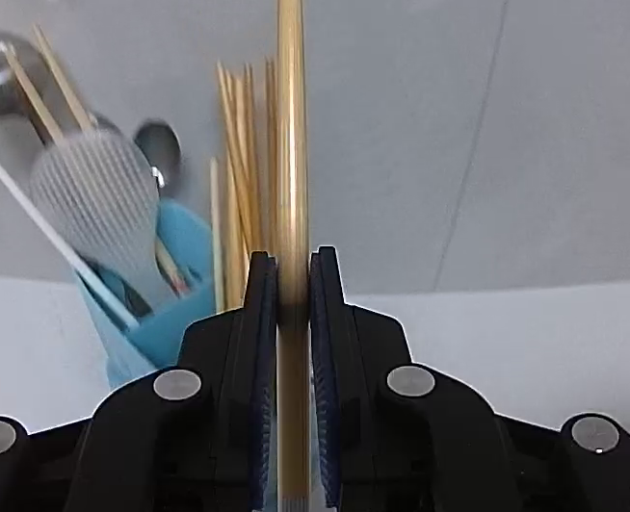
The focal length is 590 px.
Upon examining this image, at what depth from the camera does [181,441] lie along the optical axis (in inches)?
2.89

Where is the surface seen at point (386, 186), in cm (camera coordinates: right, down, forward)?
(4.9, -4.7, 40.1)

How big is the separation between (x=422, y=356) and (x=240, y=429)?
38.7 cm

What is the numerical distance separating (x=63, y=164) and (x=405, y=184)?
0.738 feet

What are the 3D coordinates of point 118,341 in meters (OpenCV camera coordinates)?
(-0.103, 0.048, 0.302)

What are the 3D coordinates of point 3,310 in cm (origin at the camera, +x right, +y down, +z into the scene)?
(-25.2, 5.5, 44.0)

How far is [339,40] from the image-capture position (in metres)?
0.323

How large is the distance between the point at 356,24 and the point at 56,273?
0.313m

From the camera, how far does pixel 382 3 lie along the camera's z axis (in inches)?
12.07

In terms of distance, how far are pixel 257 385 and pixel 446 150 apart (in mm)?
326

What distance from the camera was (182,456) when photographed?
7.1 cm

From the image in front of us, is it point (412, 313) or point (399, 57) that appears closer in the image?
point (399, 57)

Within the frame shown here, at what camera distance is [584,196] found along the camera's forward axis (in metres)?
0.420

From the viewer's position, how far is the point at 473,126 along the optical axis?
36.9 centimetres

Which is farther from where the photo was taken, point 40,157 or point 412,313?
point 412,313

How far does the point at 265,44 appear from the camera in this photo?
0.322 meters

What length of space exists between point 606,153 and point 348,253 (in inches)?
8.13

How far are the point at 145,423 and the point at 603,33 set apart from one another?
0.360 m

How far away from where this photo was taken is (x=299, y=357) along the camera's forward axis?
0.413 ft

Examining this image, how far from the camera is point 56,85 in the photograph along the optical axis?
29.3 centimetres

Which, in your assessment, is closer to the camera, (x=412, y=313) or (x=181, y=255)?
(x=181, y=255)

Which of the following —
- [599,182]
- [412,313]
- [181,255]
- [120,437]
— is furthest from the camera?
[412,313]

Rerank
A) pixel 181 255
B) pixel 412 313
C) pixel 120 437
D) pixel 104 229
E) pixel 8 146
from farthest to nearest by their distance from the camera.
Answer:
pixel 412 313
pixel 181 255
pixel 104 229
pixel 8 146
pixel 120 437
